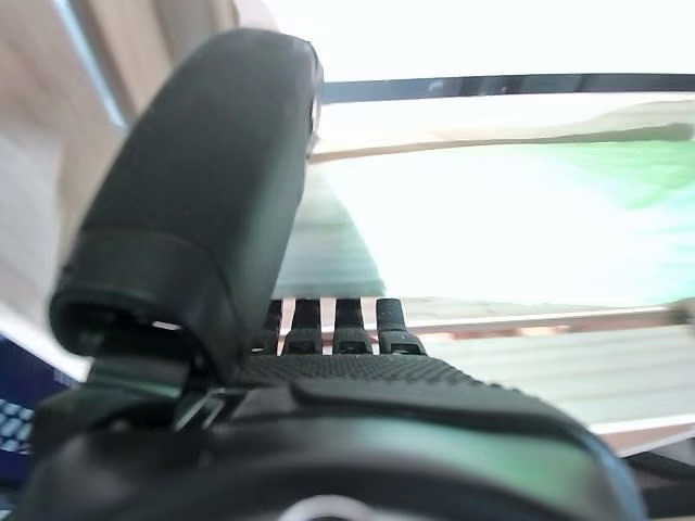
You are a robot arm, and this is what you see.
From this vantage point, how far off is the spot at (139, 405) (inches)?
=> About 1.9 inches.
